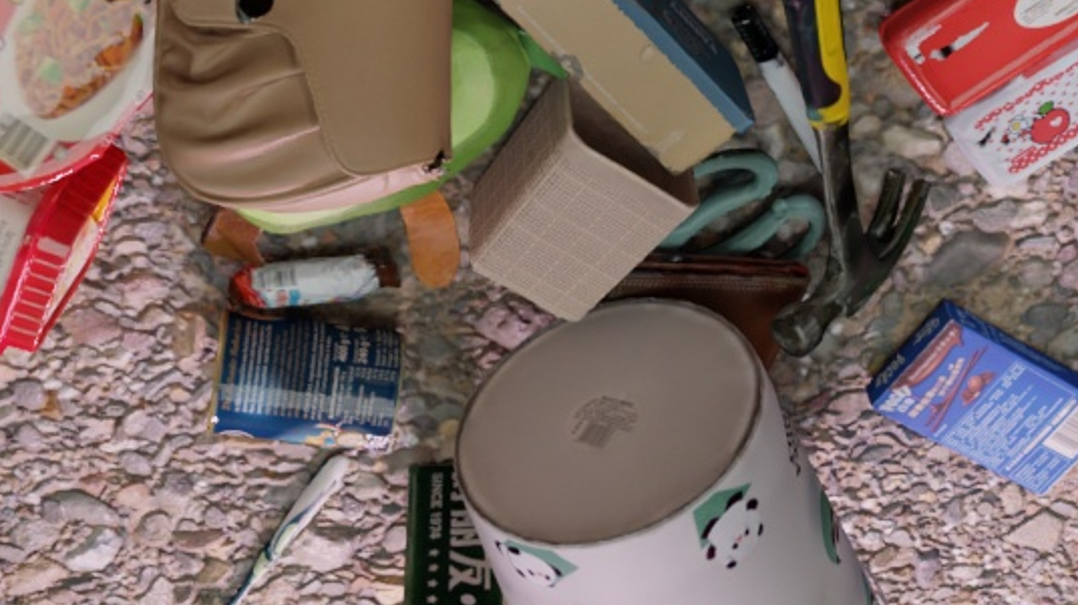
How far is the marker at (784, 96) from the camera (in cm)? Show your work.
Opposite edges: (735, 7), (821, 159)
Real span across the view ≈ 10.2 cm
Span in the image = √((821 − 735)² + (159 − 7)²) = 175 px
Focal length ≈ 1850 px
Depth = focal length × real span ÷ span in the image = 1850 × 10.2 ÷ 175 = 107.8 cm
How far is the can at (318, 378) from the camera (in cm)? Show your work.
Opposite edges: (217, 381), (400, 381)
Real span across the view ≈ 11.0 cm
Span in the image = 400 − 217 = 183 px
Depth = focal length × real span ÷ span in the image = 1850 × 11.0 ÷ 183 = 111.2 cm
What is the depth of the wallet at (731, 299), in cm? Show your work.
Opposite edges: (612, 288), (778, 352)
Real span across the view ≈ 10.9 cm
Span in the image = √((778 − 612)² + (352 − 288)²) = 178 px
Depth = focal length × real span ÷ span in the image = 1850 × 10.9 ÷ 178 = 113.3 cm
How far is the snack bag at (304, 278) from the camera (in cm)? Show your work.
Opposite edges: (230, 290), (396, 270)
Real span across the view ≈ 10.0 cm
Span in the image = √((396 − 230)² + (290 − 270)²) = 167 px
Depth = focal length × real span ÷ span in the image = 1850 × 10.0 ÷ 167 = 110.8 cm
